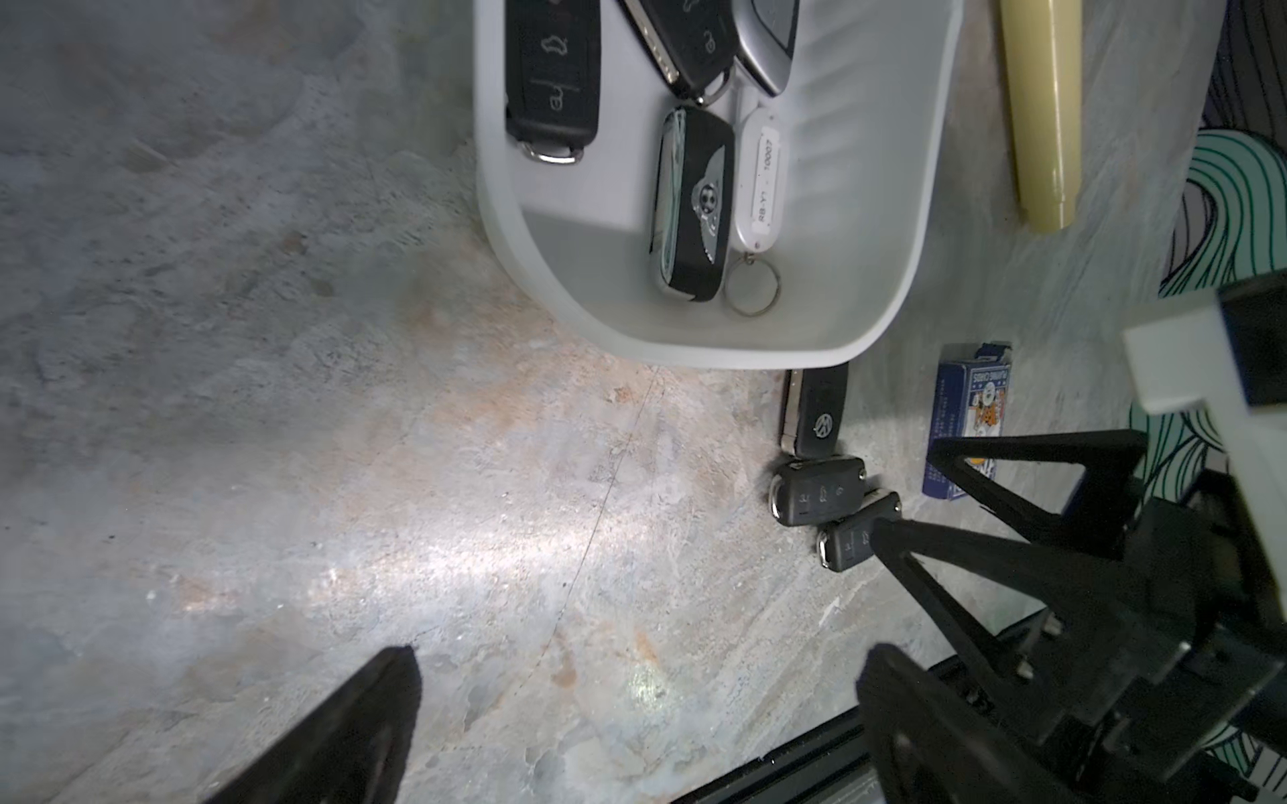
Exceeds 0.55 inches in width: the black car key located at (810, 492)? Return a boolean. True
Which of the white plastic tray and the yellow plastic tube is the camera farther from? The yellow plastic tube.
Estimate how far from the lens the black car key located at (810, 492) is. 9.5 inches.
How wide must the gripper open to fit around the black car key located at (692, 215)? 1.2 inches.
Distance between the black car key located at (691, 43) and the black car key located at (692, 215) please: 2.2 inches.
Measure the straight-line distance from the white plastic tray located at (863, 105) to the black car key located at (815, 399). 4.8 inches.
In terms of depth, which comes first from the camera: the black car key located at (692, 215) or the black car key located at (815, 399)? The black car key located at (692, 215).
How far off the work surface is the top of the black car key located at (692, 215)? 0.8 inches.
